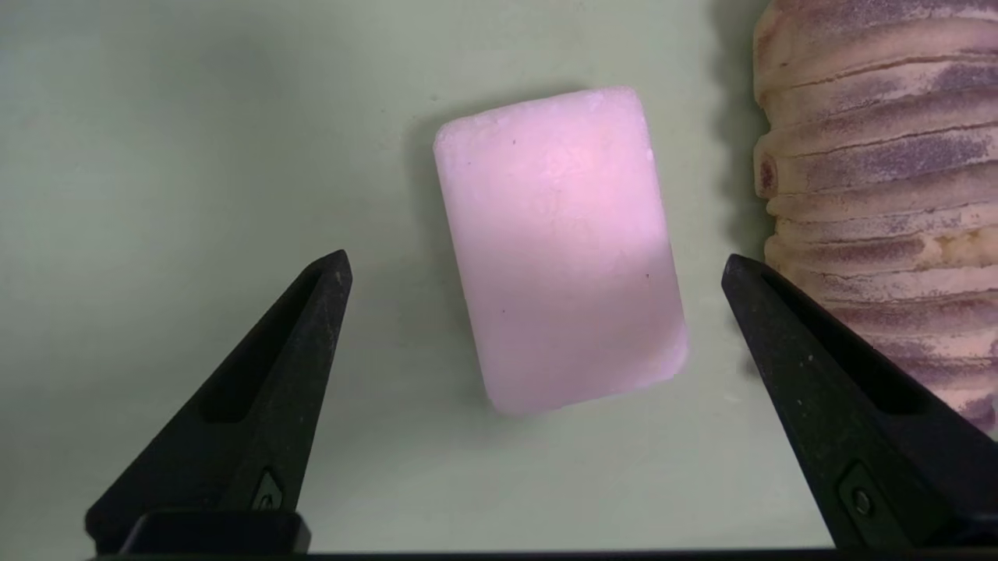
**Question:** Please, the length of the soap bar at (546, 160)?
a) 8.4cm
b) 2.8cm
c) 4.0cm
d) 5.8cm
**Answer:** a)

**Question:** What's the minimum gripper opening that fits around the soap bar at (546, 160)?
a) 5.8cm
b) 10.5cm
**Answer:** a)

